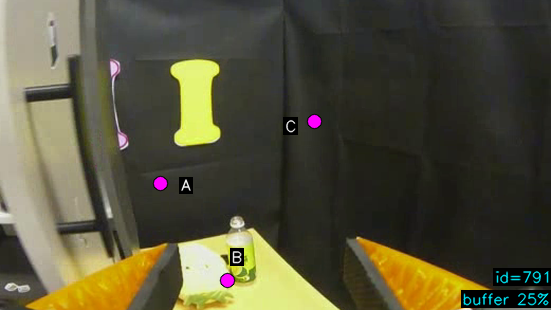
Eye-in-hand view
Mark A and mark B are 453 millimetres apart.
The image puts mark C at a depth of 1115 millimetres.
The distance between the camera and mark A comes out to 1018 millimetres.
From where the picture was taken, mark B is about 702 millimetres away.
